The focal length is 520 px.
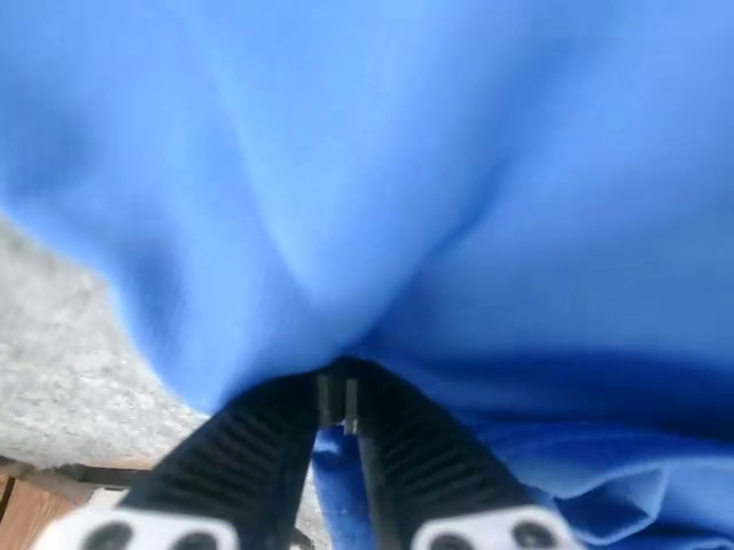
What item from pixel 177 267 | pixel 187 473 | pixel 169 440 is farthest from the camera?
pixel 169 440

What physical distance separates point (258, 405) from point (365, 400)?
0.88 inches

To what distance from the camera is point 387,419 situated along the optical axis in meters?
0.10

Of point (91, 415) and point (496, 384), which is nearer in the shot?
point (496, 384)

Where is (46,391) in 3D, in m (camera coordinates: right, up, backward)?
(-0.105, -0.037, -0.165)

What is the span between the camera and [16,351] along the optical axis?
0.15 meters

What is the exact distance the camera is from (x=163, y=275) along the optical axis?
109mm

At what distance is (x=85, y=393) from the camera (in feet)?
0.53

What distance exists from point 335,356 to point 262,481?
39 millimetres

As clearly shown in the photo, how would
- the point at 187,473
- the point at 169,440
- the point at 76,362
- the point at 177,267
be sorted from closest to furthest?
1. the point at 187,473
2. the point at 177,267
3. the point at 76,362
4. the point at 169,440

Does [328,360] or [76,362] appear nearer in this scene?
[328,360]

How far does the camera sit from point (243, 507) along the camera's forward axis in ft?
0.27

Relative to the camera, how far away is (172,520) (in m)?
0.07

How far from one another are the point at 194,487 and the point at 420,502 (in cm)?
3.7

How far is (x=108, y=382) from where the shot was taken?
0.15 m

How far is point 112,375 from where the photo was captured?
150 millimetres

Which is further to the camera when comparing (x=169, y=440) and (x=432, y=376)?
(x=169, y=440)

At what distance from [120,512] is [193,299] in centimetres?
4.7

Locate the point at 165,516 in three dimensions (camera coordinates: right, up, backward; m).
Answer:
(-0.031, -0.035, -0.075)

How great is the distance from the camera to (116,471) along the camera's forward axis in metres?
0.21

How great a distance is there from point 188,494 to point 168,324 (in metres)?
0.04

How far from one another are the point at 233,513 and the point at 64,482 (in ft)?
0.64

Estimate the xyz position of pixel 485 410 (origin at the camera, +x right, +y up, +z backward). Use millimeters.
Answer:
(27, -33, -128)
